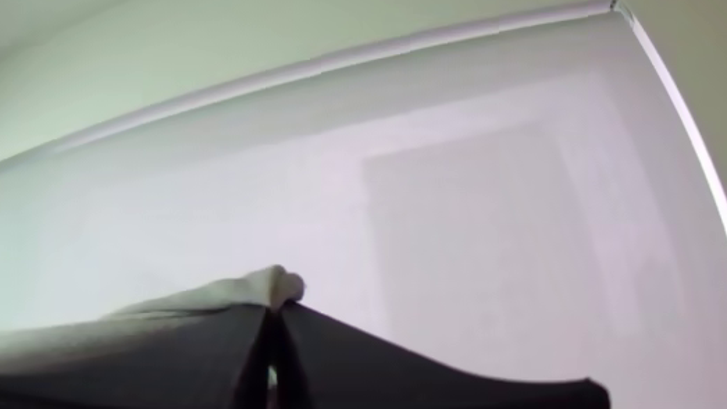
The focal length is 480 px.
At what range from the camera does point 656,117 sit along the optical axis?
2.315 feet

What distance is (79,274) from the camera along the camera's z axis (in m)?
0.745

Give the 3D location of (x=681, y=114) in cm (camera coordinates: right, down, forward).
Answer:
(57.4, -14.6, 70.0)

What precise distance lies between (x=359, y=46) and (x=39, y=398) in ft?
2.720

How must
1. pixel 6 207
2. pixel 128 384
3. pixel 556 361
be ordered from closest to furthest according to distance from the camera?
pixel 128 384 < pixel 556 361 < pixel 6 207

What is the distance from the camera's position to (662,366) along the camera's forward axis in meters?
0.571

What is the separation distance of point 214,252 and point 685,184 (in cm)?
78.0

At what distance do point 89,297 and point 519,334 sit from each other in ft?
2.292

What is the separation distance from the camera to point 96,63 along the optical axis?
3.043 feet

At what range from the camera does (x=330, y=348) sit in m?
0.068

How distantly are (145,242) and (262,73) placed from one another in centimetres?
36.5

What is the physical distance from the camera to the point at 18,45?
1.003m

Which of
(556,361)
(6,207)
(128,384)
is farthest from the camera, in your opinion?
(6,207)

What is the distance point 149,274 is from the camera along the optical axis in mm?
726

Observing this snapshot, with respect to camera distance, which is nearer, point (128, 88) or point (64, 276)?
point (64, 276)

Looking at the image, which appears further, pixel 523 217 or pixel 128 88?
pixel 128 88

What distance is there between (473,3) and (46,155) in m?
0.929

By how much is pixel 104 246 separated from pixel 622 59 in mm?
994

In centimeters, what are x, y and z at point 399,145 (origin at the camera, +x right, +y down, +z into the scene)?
(5.8, -9.2, 74.7)

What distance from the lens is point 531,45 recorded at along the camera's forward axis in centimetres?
78.5

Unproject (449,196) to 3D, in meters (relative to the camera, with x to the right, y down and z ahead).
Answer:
(0.129, -0.011, 0.707)

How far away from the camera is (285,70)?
32.03 inches
